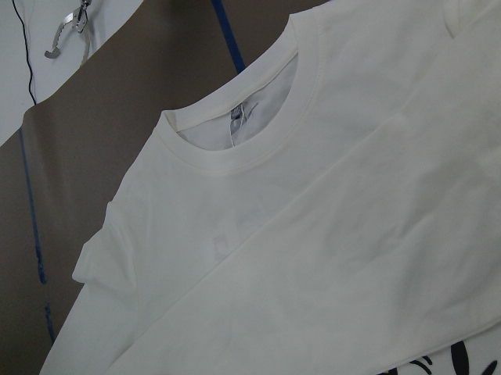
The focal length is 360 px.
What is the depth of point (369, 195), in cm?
27.8
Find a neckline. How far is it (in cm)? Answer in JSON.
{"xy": [298, 41], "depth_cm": 32.3}
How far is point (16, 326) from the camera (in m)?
0.539
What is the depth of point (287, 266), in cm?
30.8
